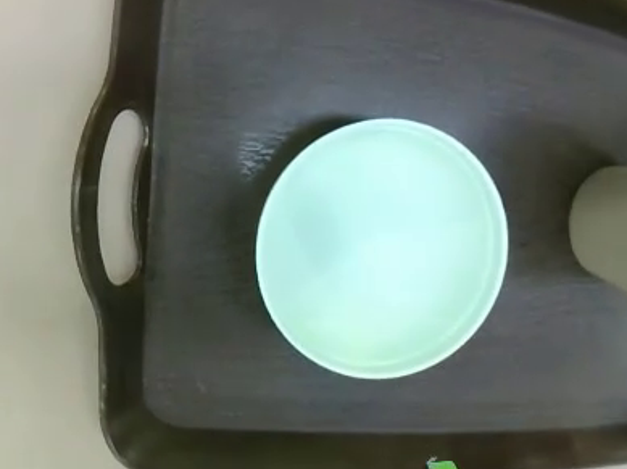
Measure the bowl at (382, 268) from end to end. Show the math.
Real size ≈ 13.2 cm
Endpoints: (382, 120), (382, 379)
Size in pixels = 379 − 120 = 259 px
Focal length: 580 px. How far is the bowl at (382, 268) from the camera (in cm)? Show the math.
Depth = focal length × real size / size in pixels = 580 × 13.2 / 259 = 29.6 cm
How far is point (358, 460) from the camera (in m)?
0.332
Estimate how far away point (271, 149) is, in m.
0.294
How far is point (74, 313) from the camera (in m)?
0.301
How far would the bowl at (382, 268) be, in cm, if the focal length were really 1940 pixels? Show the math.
Depth = focal length × real size / size in pixels = 1940 × 13.2 / 259 = 98.9 cm
